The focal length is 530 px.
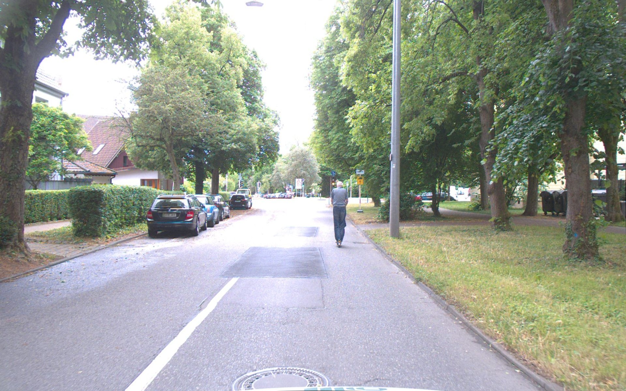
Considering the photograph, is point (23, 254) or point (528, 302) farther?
point (23, 254)

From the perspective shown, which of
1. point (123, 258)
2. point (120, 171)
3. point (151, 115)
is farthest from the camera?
point (120, 171)

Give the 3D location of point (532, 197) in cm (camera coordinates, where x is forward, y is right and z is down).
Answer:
(3015, 1227, 27)

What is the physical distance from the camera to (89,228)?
1586 cm

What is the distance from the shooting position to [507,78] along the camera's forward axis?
19296mm

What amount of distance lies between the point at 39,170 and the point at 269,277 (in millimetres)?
21013

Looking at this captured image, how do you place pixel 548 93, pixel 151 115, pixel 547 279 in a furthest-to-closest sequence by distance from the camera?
pixel 151 115 → pixel 548 93 → pixel 547 279

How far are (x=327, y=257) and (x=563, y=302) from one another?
6566 mm

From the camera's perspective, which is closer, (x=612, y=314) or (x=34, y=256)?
(x=612, y=314)

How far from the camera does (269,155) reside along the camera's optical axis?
4827 cm

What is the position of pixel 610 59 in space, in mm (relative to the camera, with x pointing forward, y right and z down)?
(9699, 5379, -2338)

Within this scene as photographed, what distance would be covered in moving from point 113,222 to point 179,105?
13.1 meters

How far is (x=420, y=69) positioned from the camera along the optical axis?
57.3ft

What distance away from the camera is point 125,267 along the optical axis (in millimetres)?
10959

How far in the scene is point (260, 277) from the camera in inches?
383

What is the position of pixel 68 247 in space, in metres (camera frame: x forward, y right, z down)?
(14.35, -6.81, 1.44)

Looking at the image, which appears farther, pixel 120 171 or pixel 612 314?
pixel 120 171

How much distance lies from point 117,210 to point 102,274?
7.86 metres

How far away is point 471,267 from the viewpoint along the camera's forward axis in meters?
9.71

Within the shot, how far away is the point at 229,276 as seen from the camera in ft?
32.0

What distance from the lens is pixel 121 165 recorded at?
54526mm

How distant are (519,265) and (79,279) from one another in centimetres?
828

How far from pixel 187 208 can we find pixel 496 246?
10.4 metres
